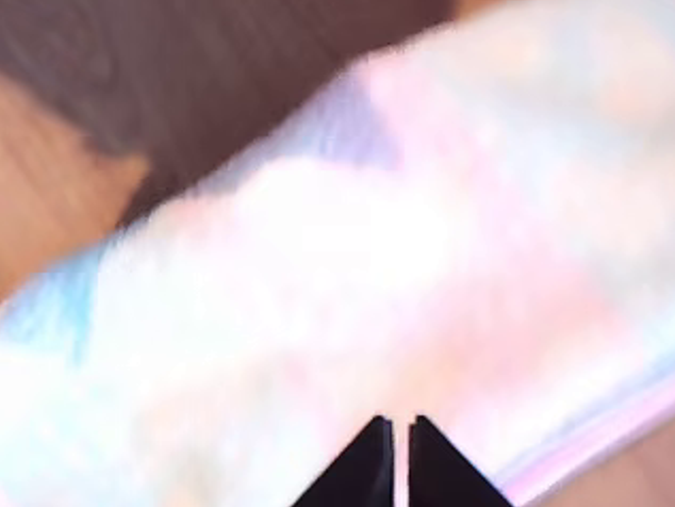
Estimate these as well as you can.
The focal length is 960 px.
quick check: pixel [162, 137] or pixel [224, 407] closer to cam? Pixel [224, 407]
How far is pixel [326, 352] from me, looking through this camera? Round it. About 26 cm
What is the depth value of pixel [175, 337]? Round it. About 26 cm
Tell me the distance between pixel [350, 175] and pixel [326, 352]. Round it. About 5 cm
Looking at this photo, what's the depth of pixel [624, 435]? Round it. About 24 cm
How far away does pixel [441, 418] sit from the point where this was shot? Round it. About 24 cm
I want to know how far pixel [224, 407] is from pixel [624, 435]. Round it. About 10 cm
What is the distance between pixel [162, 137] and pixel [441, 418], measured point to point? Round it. About 12 cm
